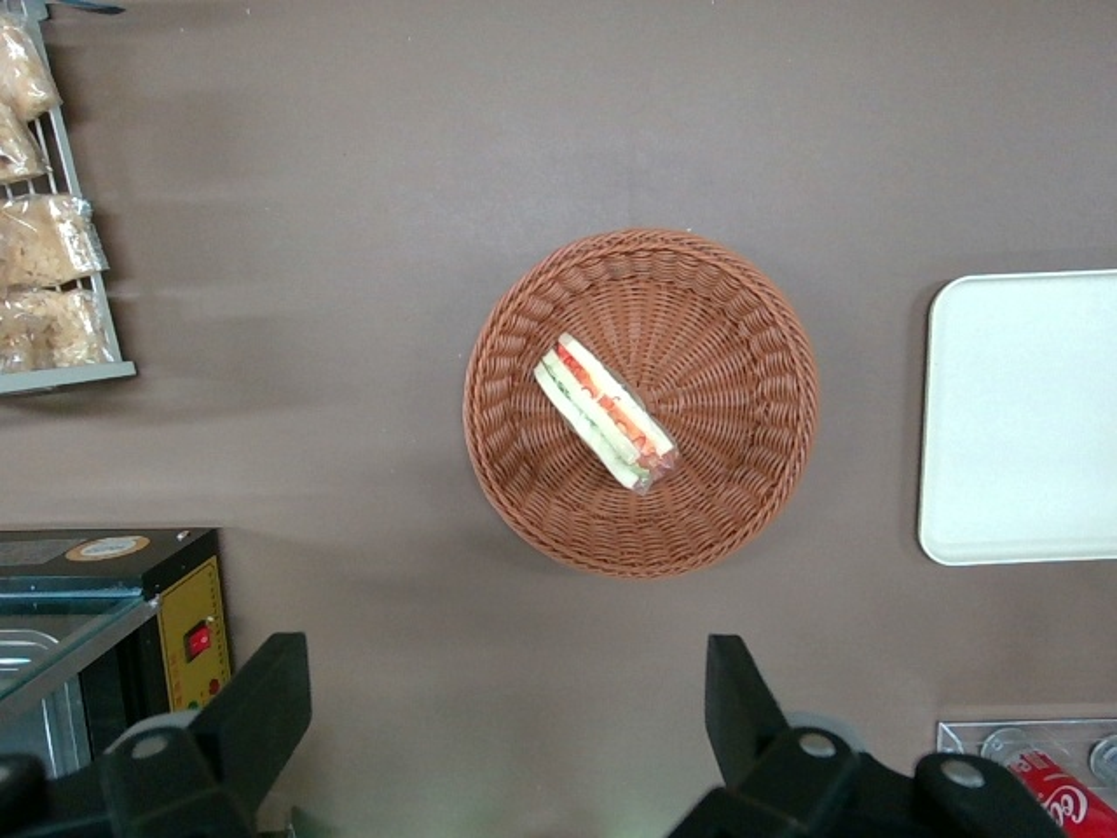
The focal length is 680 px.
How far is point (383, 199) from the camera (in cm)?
58.4
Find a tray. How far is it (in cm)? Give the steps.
Location: (1018, 487)
Edges: (1017, 274), (1017, 561)
Size in pixels = 561 - 274 = 287 px
True size: about 26.4 cm
Depth = focal length * true size / size in pixels = 680 * 26.4 / 287 = 62.6 cm
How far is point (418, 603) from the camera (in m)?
0.65
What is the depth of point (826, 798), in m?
0.09
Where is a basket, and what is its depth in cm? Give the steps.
Location: (700, 332)
Edges: (465, 403), (815, 403)
Size in pixels = 815 - 465 = 350 px
True size: about 28.9 cm
Depth = focal length * true size / size in pixels = 680 * 28.9 / 350 = 56.1 cm
